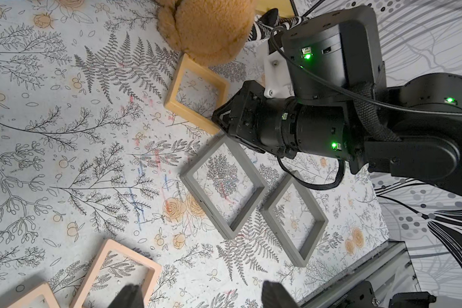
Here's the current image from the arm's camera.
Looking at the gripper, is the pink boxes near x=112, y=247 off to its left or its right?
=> left
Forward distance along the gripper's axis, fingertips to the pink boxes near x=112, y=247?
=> 13.6 centimetres
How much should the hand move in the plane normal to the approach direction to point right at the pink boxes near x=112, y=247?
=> 9.1 centimetres left; 12.3 centimetres down
